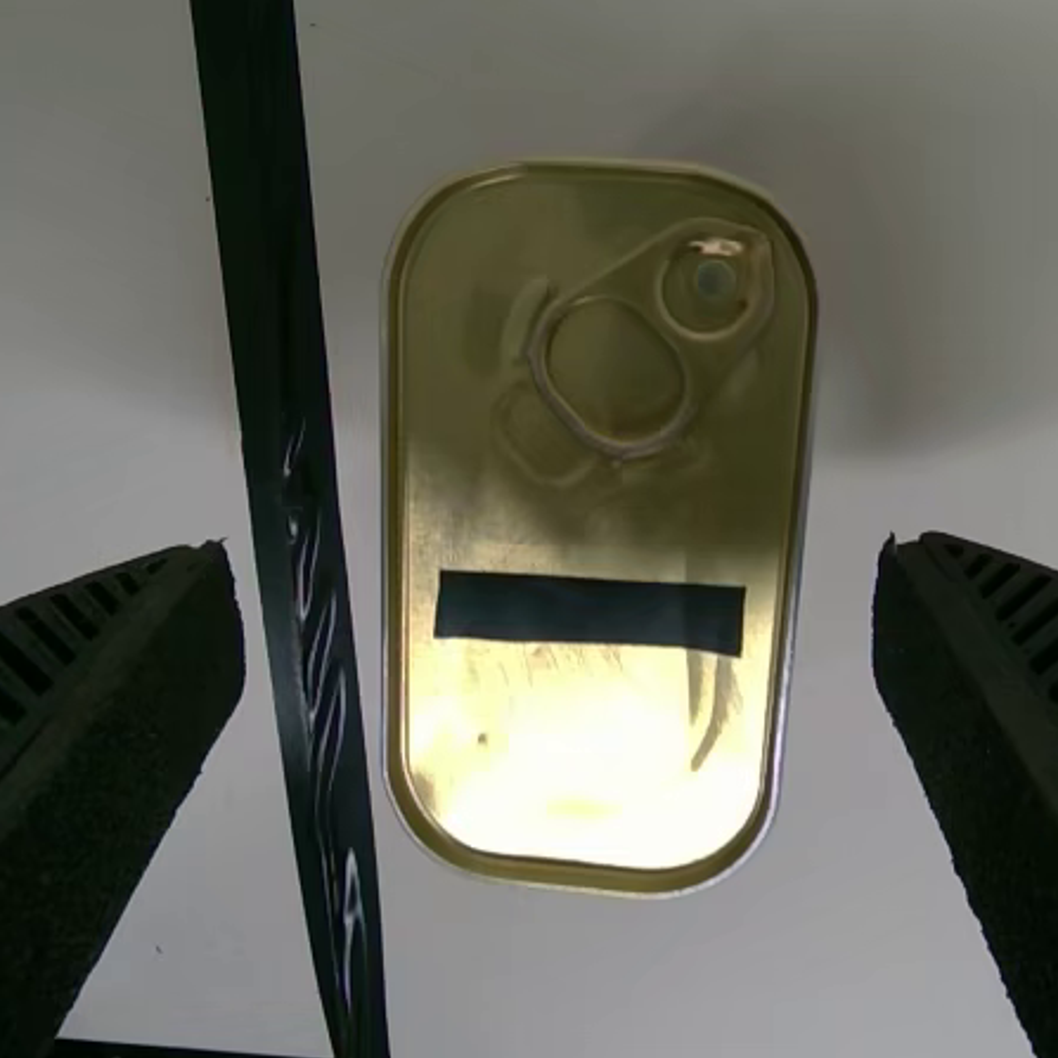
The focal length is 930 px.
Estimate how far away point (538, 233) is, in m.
0.119
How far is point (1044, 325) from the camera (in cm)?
16.1
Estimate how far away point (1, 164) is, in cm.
16.9
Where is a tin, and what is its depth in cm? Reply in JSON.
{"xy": [597, 510], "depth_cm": 12.8}
